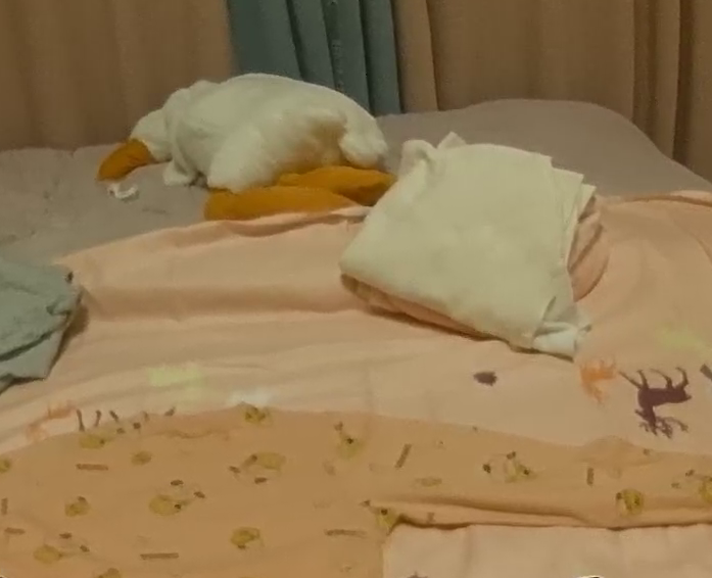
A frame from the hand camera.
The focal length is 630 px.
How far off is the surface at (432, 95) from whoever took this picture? 1.475 m
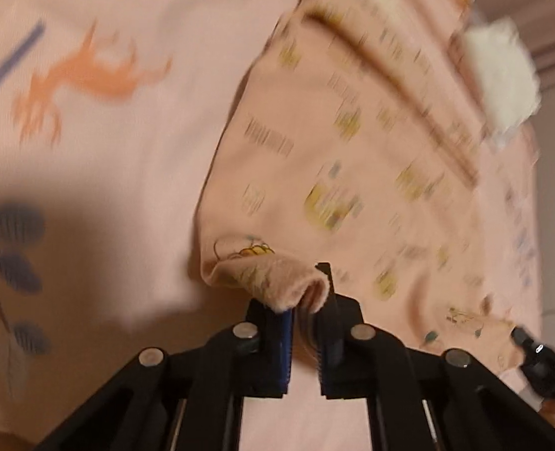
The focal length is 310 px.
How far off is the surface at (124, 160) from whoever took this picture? 0.111 m
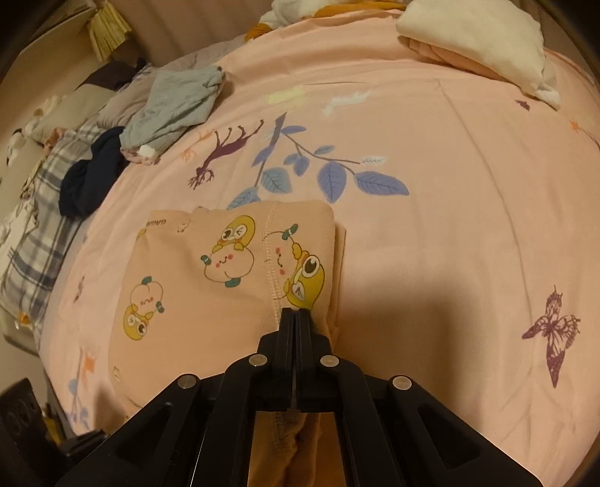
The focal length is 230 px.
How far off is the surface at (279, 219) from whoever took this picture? 0.137 m
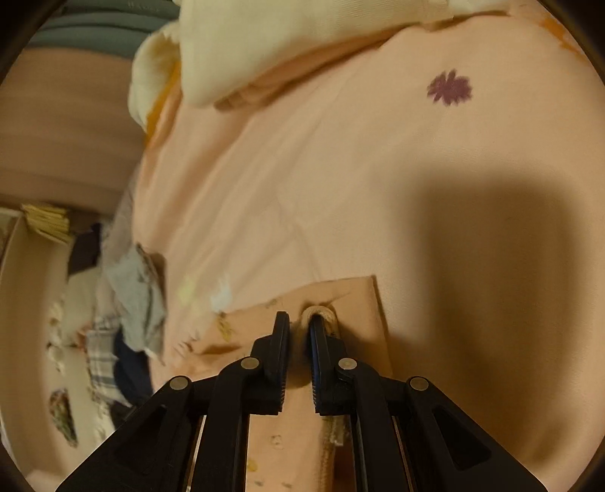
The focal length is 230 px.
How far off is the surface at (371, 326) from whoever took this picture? 0.096 m
